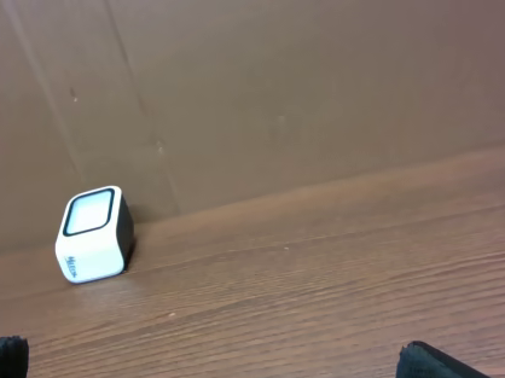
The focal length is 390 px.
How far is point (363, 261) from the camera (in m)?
0.419
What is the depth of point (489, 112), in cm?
55.0
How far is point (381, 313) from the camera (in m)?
0.347
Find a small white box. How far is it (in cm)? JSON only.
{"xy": [93, 243], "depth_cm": 52.2}
